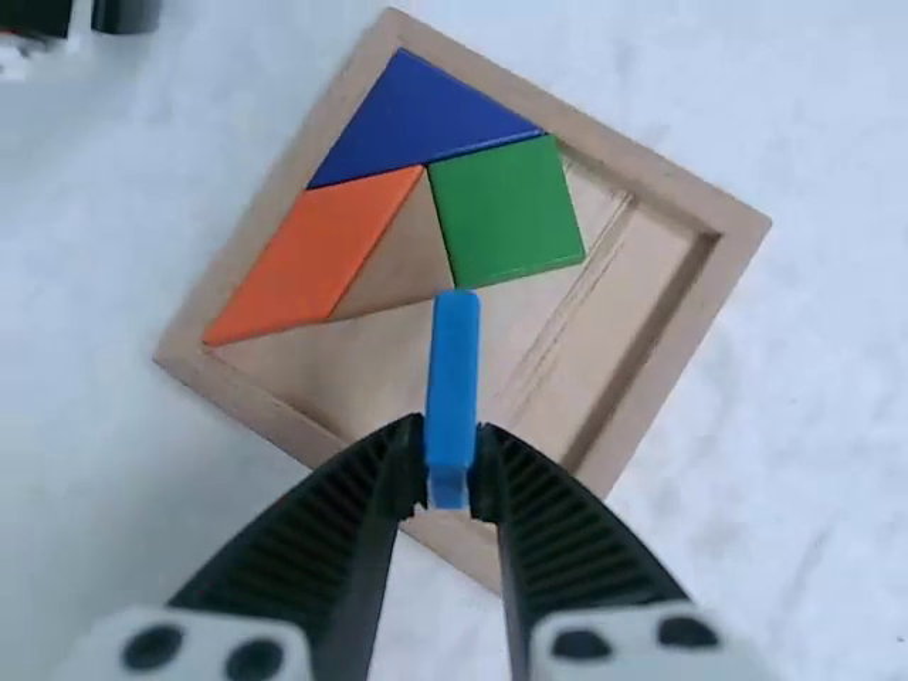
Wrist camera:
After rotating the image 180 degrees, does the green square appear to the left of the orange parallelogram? Yes.
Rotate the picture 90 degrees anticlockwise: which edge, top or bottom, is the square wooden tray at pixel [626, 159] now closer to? Top.
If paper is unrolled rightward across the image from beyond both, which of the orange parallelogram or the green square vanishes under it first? The orange parallelogram.
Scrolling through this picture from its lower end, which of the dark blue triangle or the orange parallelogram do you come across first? The orange parallelogram.
